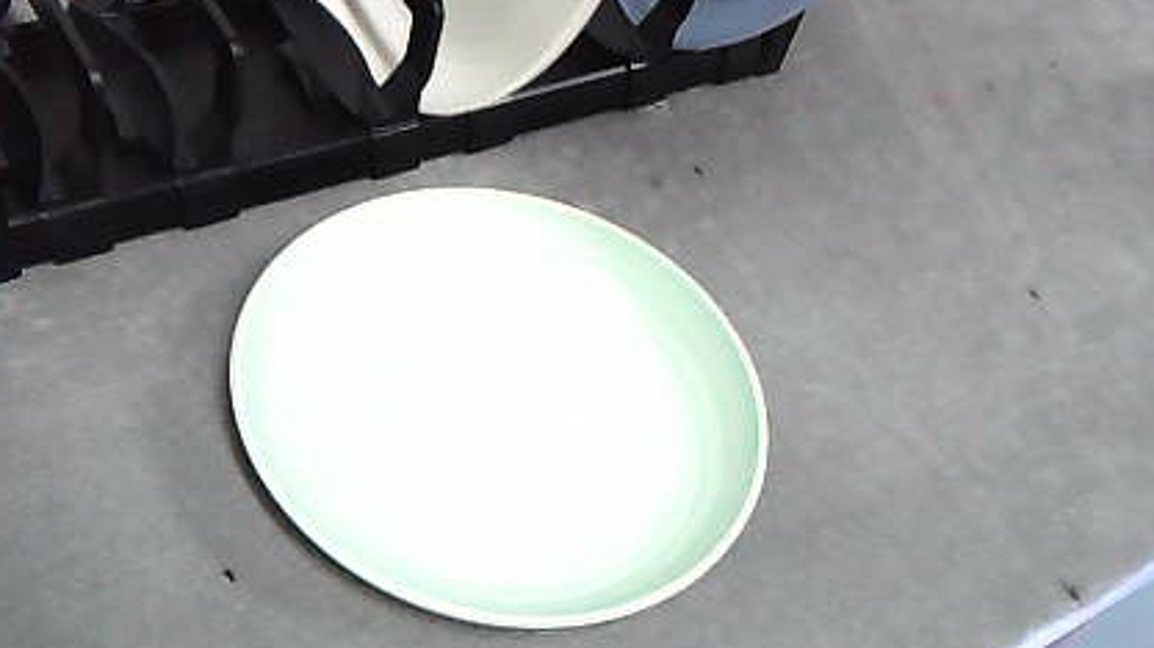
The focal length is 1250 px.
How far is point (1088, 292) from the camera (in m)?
0.593
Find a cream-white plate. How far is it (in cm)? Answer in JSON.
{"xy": [505, 414], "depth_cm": 47.9}
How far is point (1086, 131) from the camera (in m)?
0.662
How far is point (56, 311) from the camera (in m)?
0.470
